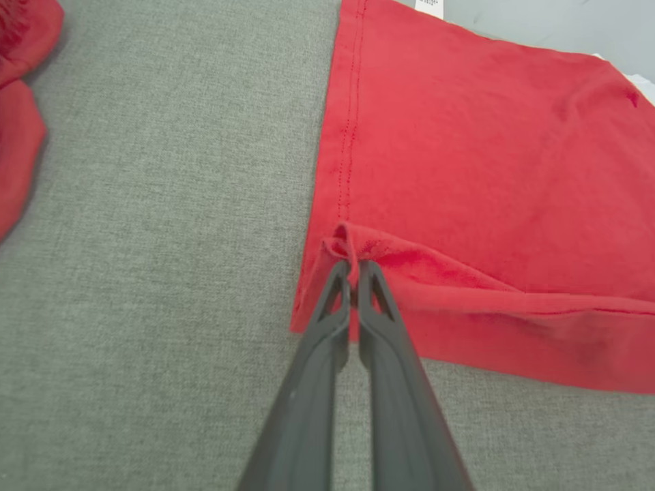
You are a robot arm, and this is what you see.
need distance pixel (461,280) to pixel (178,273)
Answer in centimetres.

about 11.6 cm

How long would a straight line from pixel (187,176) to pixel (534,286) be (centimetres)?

about 17.7 cm

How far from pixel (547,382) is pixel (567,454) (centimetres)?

about 3.0 cm

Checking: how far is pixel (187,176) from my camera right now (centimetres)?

about 15.4 cm

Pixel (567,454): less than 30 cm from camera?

yes

